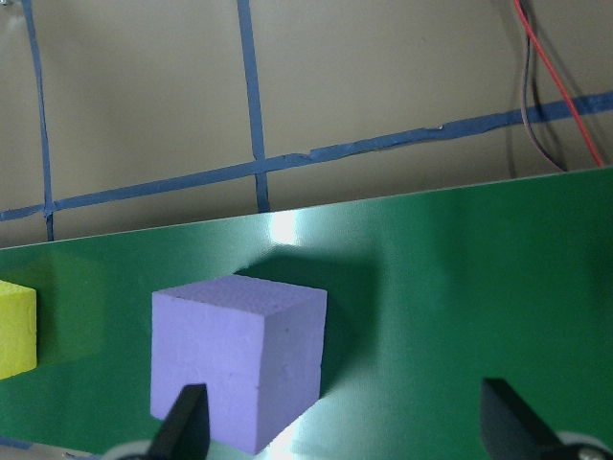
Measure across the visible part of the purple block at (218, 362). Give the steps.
True size: about 8.5 cm
Edge pixels: (150, 357), (321, 371)
Size in the image = sqrt((321 - 150)^2 + (371 - 357)^2) = 172 px
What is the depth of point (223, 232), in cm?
26.0
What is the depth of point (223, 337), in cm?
19.3
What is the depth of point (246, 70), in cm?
33.3
